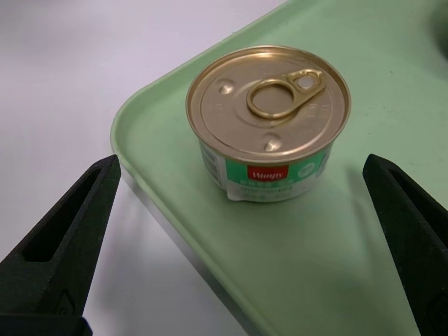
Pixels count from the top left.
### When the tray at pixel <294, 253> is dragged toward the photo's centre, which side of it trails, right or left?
right

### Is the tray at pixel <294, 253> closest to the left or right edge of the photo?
right

